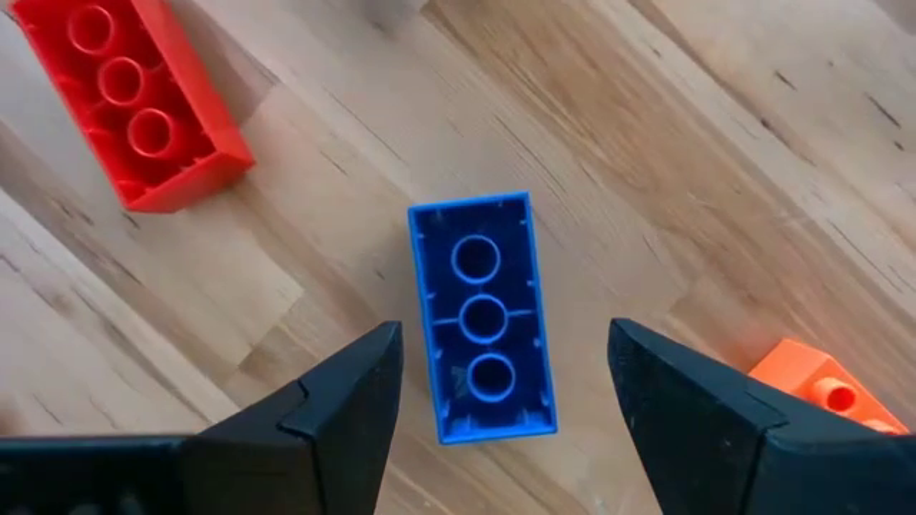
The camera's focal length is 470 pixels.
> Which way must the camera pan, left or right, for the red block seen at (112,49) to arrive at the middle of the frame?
Left.
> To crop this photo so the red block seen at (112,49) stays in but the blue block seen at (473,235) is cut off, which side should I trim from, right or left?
Right.
